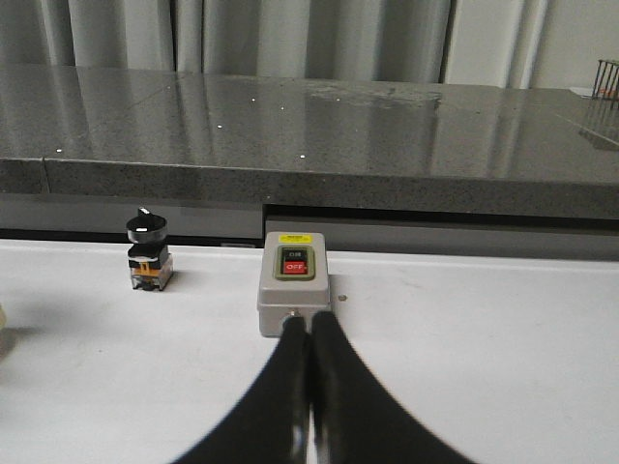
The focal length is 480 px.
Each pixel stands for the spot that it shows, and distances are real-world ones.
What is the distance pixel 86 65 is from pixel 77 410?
936 mm

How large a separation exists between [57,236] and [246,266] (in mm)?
223

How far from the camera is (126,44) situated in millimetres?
1057

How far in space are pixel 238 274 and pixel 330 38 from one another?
30.85 inches

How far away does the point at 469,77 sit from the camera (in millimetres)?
1077

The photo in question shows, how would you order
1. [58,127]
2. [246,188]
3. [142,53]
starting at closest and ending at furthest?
[246,188]
[58,127]
[142,53]

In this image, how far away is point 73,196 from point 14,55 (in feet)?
2.579

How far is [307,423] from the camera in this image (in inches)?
2.94

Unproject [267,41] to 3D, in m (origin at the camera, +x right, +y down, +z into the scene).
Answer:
(-0.089, -0.409, 1.089)

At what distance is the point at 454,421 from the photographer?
32.8 centimetres

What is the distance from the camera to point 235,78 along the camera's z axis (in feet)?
3.375

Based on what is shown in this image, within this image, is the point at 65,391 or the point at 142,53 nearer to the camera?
the point at 65,391

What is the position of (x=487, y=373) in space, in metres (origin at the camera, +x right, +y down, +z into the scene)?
(0.141, 0.119, 0.372)

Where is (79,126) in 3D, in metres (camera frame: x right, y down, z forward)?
(-0.295, -0.123, 0.625)

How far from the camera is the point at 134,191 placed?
19.91 inches

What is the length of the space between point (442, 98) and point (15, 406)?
827 mm

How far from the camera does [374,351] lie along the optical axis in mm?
391

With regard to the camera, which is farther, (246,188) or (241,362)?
(246,188)

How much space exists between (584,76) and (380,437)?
1219mm

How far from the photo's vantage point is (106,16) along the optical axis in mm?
1043

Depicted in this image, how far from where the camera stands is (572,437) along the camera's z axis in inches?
12.60

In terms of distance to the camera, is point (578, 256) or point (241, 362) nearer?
point (241, 362)

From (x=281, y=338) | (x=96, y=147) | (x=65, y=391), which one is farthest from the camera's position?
(x=96, y=147)
